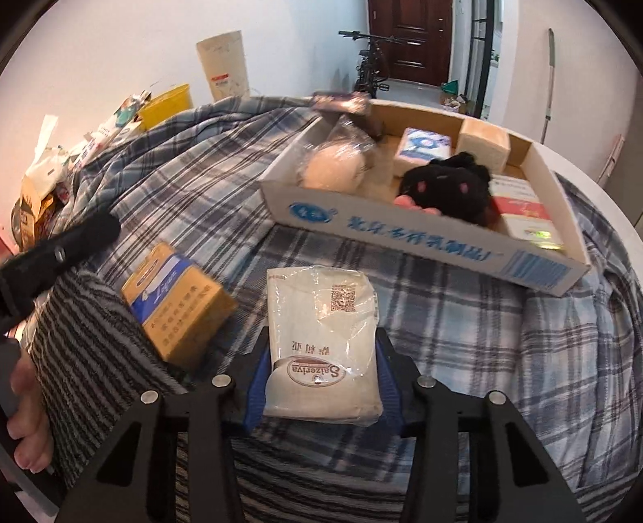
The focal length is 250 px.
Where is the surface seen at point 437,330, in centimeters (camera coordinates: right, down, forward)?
(6.7, 3.9, 13.0)

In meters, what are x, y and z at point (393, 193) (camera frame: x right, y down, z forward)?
(0.060, -0.058, 0.199)

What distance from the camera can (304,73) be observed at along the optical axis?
1.333 meters

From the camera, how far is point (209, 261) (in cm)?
17.1

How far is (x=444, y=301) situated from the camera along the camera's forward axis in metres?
0.141

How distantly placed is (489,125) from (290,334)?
26.6 centimetres

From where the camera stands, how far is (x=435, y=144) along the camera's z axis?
202mm

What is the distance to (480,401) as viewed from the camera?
6.3 cm

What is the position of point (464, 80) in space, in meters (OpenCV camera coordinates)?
(1.624, -2.074, 1.930)

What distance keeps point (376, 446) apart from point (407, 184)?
0.158m

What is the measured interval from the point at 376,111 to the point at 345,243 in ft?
0.597

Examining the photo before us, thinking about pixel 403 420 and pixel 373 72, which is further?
pixel 373 72

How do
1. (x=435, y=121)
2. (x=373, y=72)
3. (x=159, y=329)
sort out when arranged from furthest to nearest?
1. (x=373, y=72)
2. (x=435, y=121)
3. (x=159, y=329)

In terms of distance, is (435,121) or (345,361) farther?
(435,121)

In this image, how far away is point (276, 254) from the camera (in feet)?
0.569

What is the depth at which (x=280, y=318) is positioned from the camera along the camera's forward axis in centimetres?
11.2

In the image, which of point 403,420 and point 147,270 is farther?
point 147,270

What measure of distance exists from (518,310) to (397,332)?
0.091 m

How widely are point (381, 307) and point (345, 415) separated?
70 mm

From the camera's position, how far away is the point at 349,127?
17.8cm

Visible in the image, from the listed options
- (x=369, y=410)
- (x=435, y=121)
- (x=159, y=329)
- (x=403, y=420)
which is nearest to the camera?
(x=403, y=420)

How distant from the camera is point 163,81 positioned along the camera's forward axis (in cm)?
51.5

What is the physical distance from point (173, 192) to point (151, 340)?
0.192m
